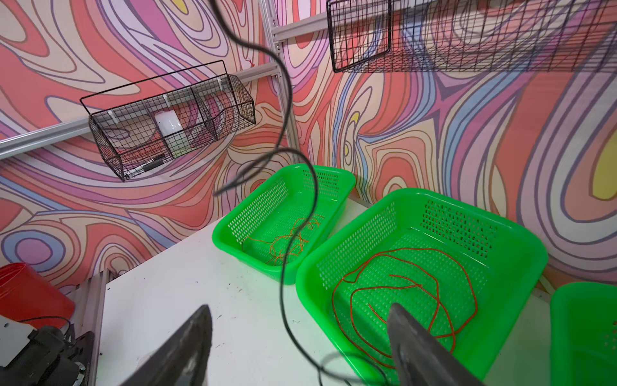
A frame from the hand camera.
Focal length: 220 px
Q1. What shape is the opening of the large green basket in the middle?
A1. It is roughly rectangular with rounded corners.

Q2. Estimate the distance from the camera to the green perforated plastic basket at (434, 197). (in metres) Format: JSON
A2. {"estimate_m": 0.492}

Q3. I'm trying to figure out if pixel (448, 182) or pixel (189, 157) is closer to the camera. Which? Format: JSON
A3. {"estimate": "pixel (448, 182)"}

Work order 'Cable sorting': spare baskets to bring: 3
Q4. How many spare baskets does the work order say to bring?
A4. The work order says to bring 3 spare baskets.

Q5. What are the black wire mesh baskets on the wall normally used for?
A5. They are normally used for storing small items and keeping them off the work surface.

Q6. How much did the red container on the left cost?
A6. I can't tell its price from the photo.

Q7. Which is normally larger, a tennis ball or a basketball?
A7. A basketball.

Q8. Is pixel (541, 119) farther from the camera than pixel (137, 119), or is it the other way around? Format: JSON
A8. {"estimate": "pixel (137, 119)"}

